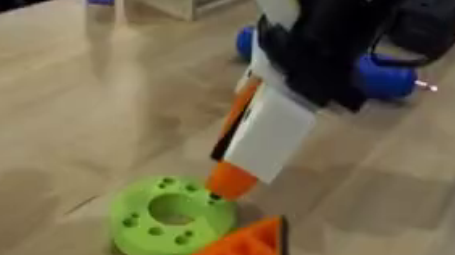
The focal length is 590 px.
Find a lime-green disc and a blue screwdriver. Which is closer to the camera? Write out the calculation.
Lime-green disc: pixel (170, 217), depth ≈ 43.4 cm
Blue screwdriver: pixel (388, 84), depth ≈ 63.6 cm
Compare the depths: 43.4 < 63.6
Closer: lime-green disc
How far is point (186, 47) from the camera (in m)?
0.691
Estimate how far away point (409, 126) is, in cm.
62.4
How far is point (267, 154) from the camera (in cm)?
36.4
